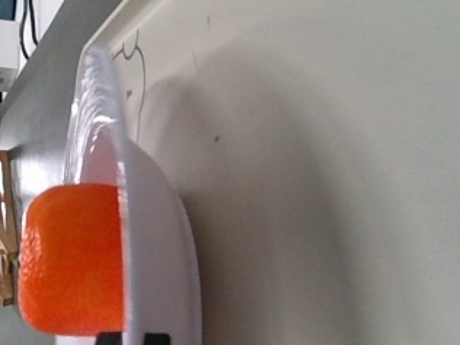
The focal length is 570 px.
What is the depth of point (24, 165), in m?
0.83
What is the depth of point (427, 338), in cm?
11.3
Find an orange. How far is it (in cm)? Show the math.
Pixel: (72, 288)
Opposite edges: (70, 185), (70, 334)
Apparent size = 334 - 185 = 149 px
Actual size ≈ 5.9 cm
Depth = focal length × actual size / apparent size = 570 × 5.9 / 149 = 22.6 cm
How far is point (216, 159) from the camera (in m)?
0.21
